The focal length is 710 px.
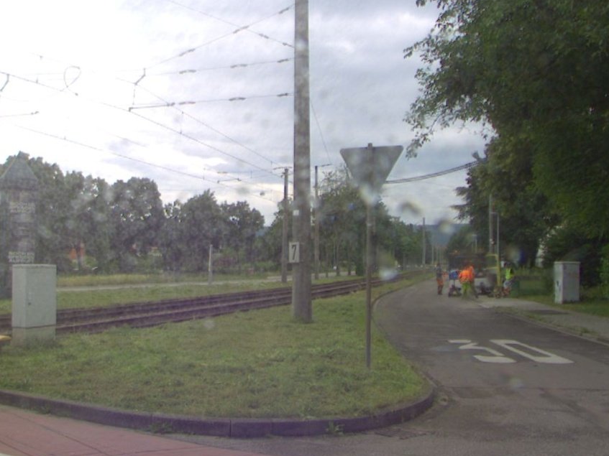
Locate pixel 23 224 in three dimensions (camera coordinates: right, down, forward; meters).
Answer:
(-10.24, -0.14, 24.49)

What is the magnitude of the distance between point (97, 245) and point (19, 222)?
2098 inches

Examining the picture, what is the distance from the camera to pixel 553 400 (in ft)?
30.3

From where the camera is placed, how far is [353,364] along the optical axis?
10.4 m

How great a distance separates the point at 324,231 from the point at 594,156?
5658 cm

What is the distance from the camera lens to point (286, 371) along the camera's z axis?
9.12 m

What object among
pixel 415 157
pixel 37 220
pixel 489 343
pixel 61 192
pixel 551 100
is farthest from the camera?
pixel 61 192

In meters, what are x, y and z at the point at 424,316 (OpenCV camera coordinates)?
(3.97, 2.90, 24.98)

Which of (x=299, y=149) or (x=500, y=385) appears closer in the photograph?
(x=500, y=385)

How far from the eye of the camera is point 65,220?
70309 millimetres

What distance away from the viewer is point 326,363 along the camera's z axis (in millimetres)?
10392

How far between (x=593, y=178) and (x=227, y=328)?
45.6 feet

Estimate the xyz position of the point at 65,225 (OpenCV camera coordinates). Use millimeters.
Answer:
(-24785, -351, 70547)

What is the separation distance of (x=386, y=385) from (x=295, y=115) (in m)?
10.8

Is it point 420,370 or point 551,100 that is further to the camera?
point 551,100

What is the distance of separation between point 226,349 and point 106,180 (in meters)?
69.2

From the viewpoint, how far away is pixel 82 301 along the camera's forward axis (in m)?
25.6

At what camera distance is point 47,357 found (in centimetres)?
935

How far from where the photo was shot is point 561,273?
28756mm

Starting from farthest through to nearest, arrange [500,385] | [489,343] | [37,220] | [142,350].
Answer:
1. [37,220]
2. [489,343]
3. [142,350]
4. [500,385]

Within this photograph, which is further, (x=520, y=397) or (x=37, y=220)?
(x=37, y=220)

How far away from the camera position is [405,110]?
92.6 ft

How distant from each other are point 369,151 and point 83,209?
220 feet
